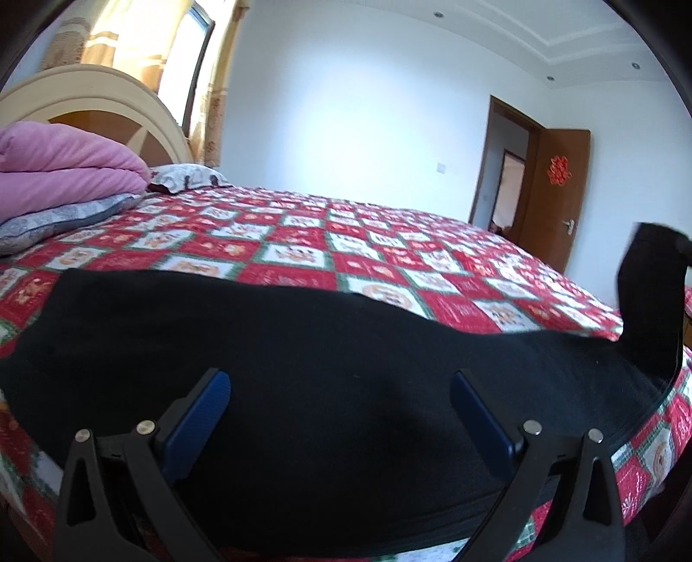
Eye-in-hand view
- Report the depth value at the black pants located at (x=302, y=368). Measure in inches.
- 5.1 inches
- Are the camera and pixel (x=382, y=273) separated by more than 6 inches? (yes/no)
- yes
- What is the distance between the camera and pixel (x=504, y=119)? Measure in inches.
- 91.0 inches
- Pixel (x=232, y=261) and the black pants located at (x=302, y=368): distance? Measure in inches.
- 7.5 inches
- which is nearer, pixel (x=423, y=185) or pixel (x=423, y=228)
- pixel (x=423, y=228)
- Check which of pixel (x=508, y=297) and pixel (x=232, y=261) is farther from the camera.
- pixel (x=508, y=297)
- What is the distance between the camera and pixel (x=457, y=490)? Measure in inches.
- 3.2 inches
